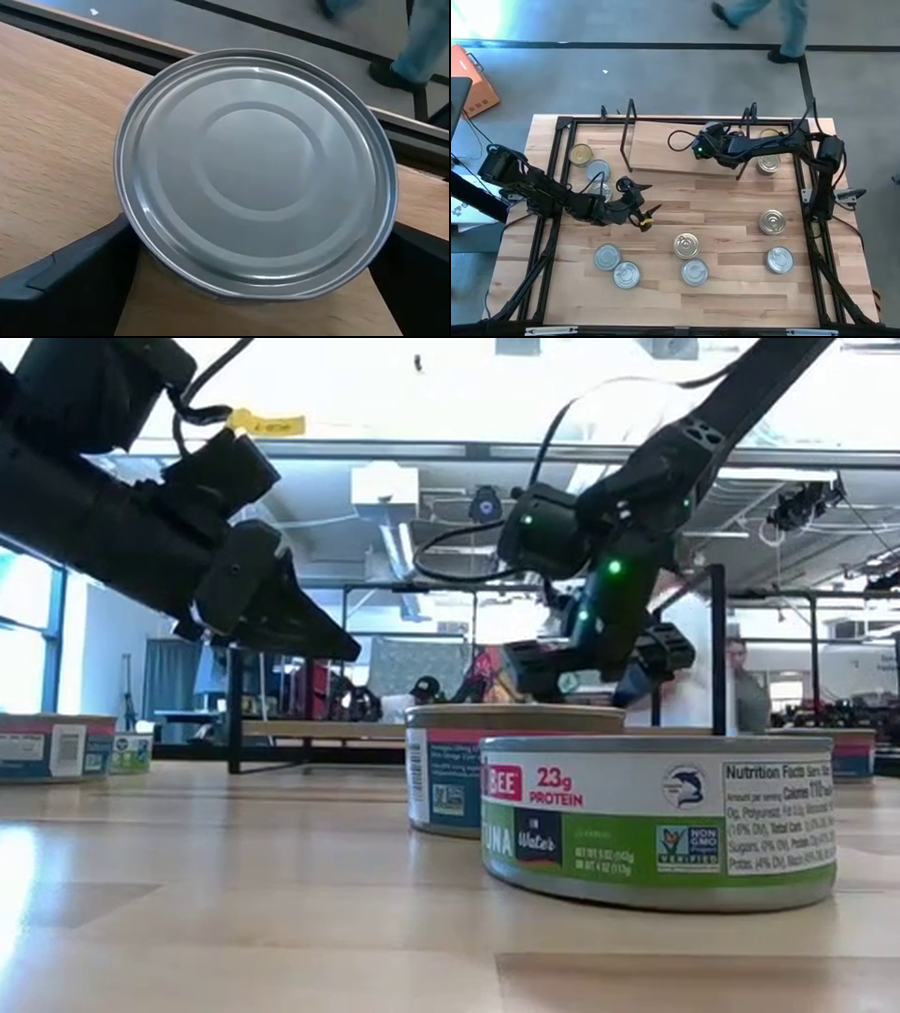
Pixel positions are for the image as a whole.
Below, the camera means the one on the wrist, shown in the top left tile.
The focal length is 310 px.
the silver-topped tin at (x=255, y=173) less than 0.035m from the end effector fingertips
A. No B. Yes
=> B
